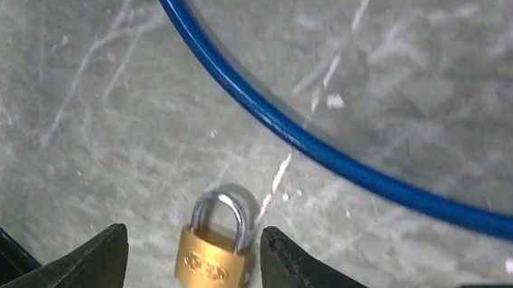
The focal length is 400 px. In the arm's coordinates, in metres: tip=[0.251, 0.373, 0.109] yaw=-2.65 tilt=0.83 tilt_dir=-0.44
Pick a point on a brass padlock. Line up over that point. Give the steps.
Brass padlock: pixel (212, 259)
Going straight down, the gripper lands at: (291, 183)
Error right in the image ≈ -0.044 m
Error up in the image ≈ -0.051 m
Image right, in the arm's axes = (cos(yaw), sin(yaw)) = (cos(-2.65), sin(-2.65)) = (-0.882, -0.472)
Image up, in the arm's axes = (-sin(yaw), cos(yaw)) = (0.472, -0.882)
Move = error right · image right + error up · image up = -0.044 · (-0.882, -0.472) + (-0.051) · (0.472, -0.882) = (0.015, 0.066) m
New position = tip + move = (0.251, 0.373) + (0.015, 0.066) = (0.266, 0.439) m
Distance to move = √(0.015² + 0.066²) = 0.068 m
Lined up before moving (within 0.02 m)? 0.068 ≥ 0.02, so no
